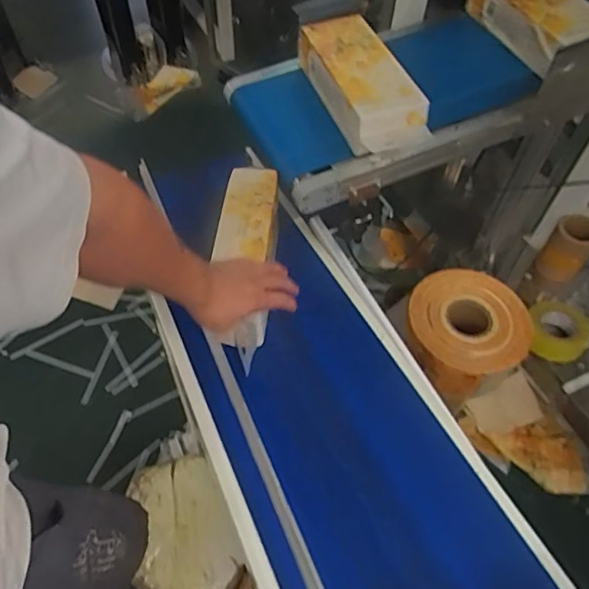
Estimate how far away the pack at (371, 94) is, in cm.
102.6
